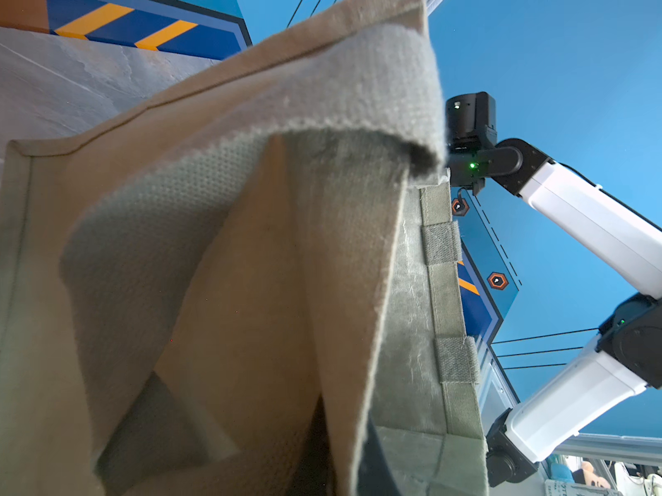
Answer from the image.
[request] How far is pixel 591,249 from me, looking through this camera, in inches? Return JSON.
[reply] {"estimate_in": 12.9}
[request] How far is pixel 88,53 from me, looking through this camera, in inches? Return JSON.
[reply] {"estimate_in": 14.2}
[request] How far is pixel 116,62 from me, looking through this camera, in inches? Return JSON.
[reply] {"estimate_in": 14.9}
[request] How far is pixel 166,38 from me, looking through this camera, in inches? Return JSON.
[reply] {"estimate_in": 16.3}
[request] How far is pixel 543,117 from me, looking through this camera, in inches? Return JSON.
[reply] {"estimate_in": 20.7}
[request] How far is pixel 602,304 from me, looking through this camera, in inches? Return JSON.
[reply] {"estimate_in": 22.1}
